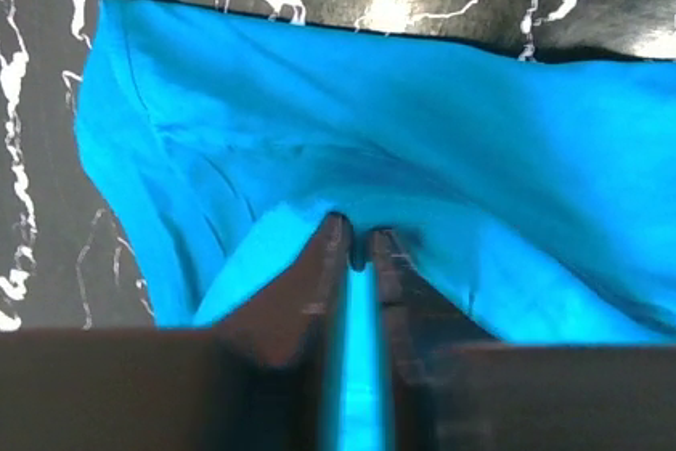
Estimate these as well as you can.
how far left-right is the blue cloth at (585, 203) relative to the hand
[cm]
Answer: 8 centimeters right.
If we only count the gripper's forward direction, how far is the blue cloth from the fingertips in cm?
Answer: 6 centimeters.
